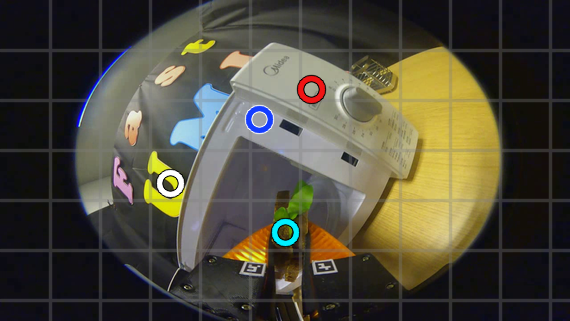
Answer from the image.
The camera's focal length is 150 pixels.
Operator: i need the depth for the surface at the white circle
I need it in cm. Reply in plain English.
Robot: Depth: 50.8 cm.
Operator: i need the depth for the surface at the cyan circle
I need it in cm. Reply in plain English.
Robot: It's 10.8 cm away.
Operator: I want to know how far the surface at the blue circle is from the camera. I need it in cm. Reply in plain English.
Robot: Roughly 13.6 cm from the viewpoint.
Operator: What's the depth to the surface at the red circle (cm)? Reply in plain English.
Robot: Its depth is about 10.8 cm.
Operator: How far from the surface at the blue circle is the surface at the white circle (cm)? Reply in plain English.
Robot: The distance is about 65.9 cm.
